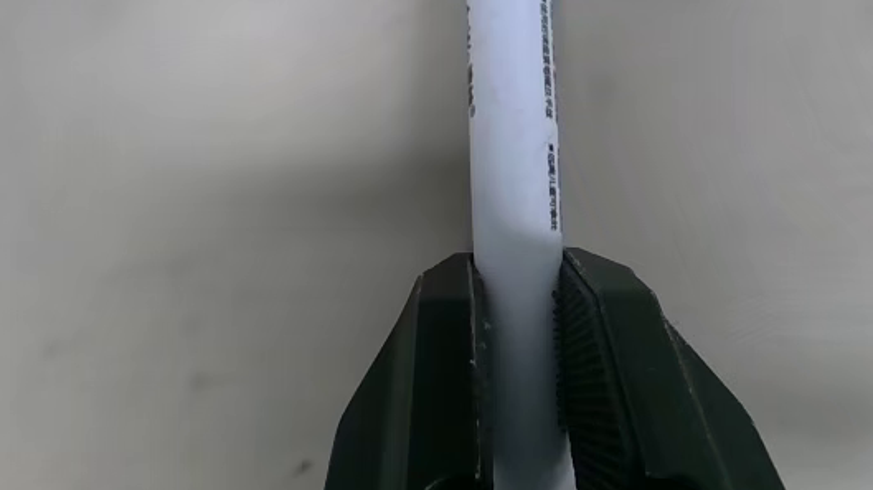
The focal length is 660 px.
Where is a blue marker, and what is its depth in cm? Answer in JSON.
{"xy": [512, 132], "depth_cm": 8.9}
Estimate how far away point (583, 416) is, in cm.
7.3
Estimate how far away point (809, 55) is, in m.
0.11
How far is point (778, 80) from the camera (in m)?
0.11
